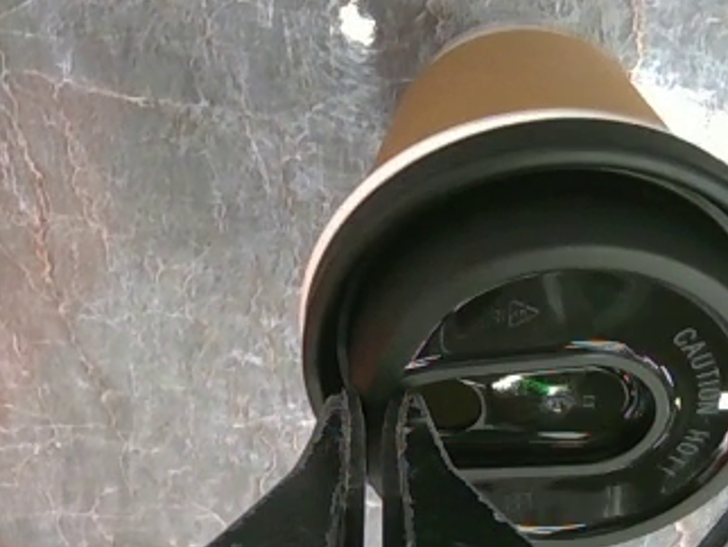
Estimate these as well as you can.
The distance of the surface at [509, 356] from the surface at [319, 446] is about 3.8 centimetres.
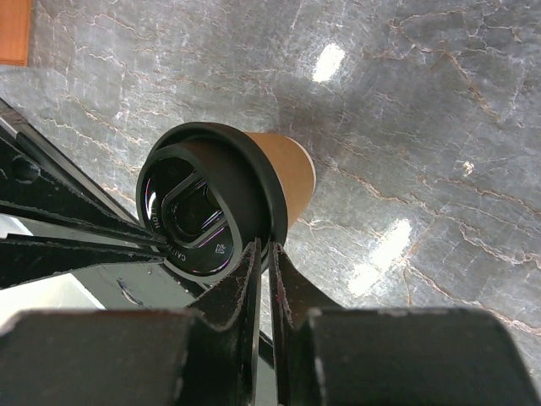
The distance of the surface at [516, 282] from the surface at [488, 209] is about 4.9 centimetres.
